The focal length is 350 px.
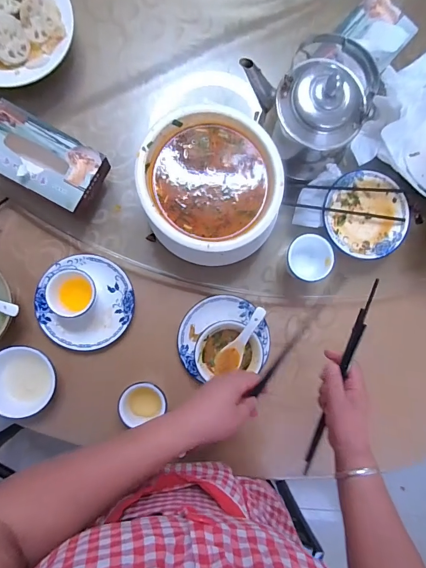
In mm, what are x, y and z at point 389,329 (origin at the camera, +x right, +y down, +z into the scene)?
(369, 98, 708)

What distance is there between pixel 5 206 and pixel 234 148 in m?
0.413

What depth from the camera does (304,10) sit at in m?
0.685

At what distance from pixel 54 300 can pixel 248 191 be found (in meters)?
0.358

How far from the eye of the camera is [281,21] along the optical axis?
0.682 meters

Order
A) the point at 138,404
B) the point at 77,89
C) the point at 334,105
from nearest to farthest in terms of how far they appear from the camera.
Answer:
1. the point at 334,105
2. the point at 138,404
3. the point at 77,89

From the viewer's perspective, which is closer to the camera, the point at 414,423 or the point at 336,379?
the point at 336,379

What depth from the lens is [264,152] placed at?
0.546m

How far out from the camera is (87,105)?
2.136 feet

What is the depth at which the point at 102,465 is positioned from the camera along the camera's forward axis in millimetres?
351

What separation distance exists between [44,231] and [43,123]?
17.4 centimetres

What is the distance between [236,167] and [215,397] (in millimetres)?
350

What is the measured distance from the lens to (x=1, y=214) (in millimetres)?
626

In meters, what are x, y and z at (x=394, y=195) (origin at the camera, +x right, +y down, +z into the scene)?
(0.321, -0.155, 0.611)

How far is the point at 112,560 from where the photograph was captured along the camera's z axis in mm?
227

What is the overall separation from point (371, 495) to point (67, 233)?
0.610 meters

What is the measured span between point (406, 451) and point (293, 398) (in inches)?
10.34

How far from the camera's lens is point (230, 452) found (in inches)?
23.74

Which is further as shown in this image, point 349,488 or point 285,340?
point 285,340

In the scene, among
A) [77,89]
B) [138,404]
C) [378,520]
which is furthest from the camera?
[77,89]

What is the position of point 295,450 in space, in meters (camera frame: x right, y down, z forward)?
(0.145, 0.294, 0.588)

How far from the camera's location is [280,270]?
638mm

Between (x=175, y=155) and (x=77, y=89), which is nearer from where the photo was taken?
(x=175, y=155)
